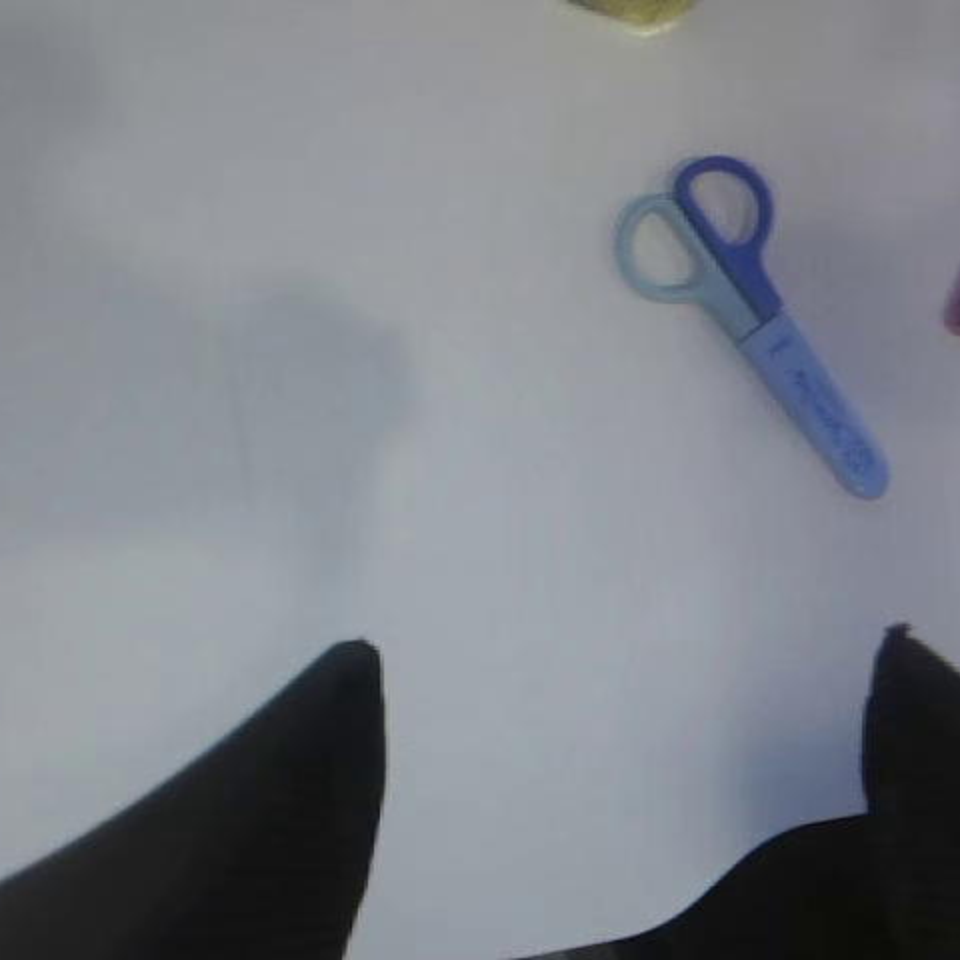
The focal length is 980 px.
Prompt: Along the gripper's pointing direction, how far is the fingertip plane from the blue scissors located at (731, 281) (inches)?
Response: 8.3 in.

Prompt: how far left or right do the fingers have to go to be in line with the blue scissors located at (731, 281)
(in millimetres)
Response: 35 mm right.

